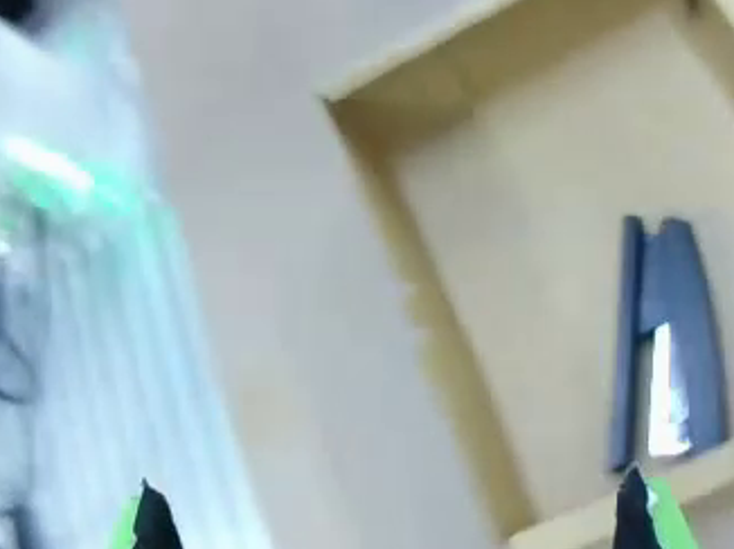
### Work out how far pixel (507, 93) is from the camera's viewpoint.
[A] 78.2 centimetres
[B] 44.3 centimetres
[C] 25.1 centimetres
B

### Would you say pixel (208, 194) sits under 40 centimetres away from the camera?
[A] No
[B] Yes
A

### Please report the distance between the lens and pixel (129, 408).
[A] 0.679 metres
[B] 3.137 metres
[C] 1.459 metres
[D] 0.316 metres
A

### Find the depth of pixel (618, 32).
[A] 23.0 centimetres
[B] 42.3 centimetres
B

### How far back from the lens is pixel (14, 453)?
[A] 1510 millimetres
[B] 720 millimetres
B

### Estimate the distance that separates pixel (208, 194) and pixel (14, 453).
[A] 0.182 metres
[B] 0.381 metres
B

